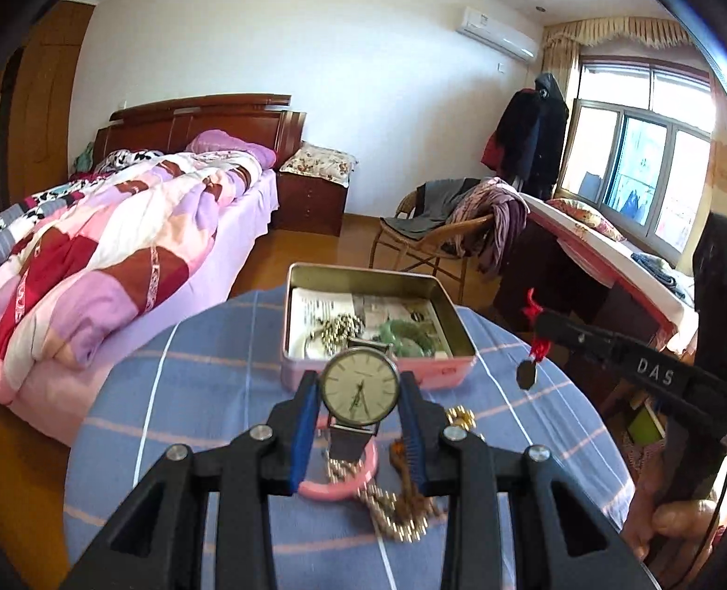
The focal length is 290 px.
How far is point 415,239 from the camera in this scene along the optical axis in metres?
1.228

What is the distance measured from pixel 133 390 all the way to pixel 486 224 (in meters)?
1.188

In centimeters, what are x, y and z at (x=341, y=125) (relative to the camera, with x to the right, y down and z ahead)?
(-16.6, -137.9, 202.7)

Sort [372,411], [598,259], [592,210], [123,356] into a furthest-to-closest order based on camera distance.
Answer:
[592,210]
[598,259]
[123,356]
[372,411]

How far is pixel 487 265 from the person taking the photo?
1135 millimetres

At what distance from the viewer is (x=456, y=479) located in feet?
0.202

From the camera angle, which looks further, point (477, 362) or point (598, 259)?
point (598, 259)

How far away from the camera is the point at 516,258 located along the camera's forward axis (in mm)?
1542

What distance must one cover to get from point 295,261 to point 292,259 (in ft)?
0.118

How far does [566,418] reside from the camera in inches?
10.27

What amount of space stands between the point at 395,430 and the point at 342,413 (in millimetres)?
159

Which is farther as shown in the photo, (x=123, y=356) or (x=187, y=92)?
(x=187, y=92)

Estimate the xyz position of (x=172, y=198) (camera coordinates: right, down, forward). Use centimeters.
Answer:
(-56.5, -29.4, 68.1)

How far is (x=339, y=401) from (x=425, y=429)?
0.039 meters

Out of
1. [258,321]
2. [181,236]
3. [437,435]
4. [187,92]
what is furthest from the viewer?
[187,92]

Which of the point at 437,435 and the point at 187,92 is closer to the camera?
the point at 437,435

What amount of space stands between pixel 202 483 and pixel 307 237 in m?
2.101

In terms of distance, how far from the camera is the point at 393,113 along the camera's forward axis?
79.56 inches

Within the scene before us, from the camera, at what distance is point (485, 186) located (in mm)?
1092

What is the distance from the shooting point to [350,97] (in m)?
1.913

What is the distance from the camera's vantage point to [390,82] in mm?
1876

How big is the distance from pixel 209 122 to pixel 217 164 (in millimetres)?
897

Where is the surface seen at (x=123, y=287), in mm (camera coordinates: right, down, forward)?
(-443, -19, 391)
